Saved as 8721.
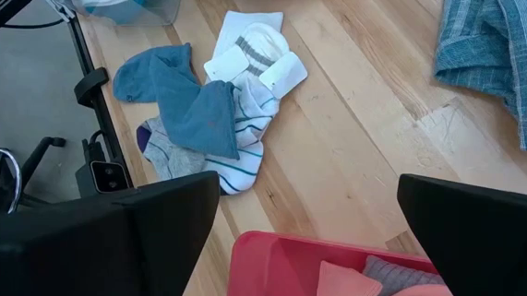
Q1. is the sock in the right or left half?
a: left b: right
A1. a

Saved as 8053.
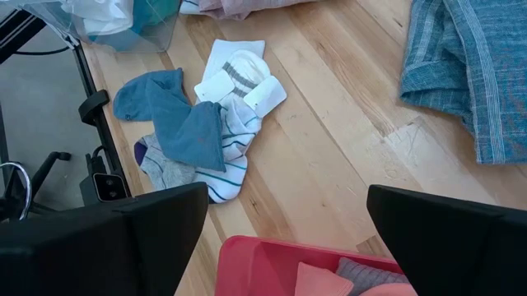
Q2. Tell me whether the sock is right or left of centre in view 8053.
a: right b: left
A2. b

